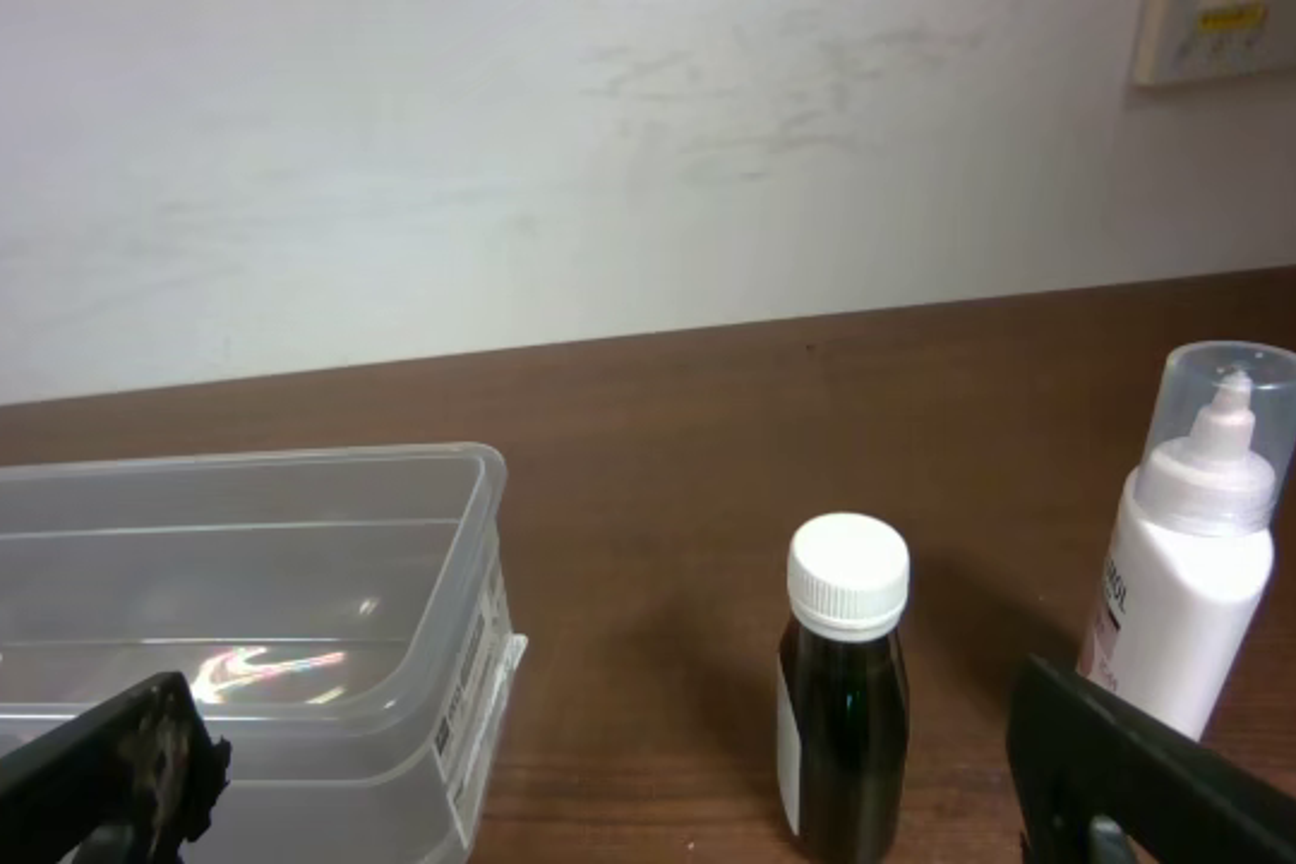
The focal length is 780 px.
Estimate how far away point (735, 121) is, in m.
0.55
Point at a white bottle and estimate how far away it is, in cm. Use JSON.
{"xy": [1189, 560], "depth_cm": 20.4}
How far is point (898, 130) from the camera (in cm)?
54.4
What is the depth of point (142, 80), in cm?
55.7
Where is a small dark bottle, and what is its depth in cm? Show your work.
Location: (843, 692)
Edges: (778, 687), (905, 689)
Apparent size = √((905 - 778)² + (689 - 687)²) = 127 px
Actual size ≈ 3.3 cm
Distance = focal length · actual size / apparent size = 780 · 3.3 / 127 = 20.3 cm
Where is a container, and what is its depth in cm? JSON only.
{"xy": [282, 574], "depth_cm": 34.5}
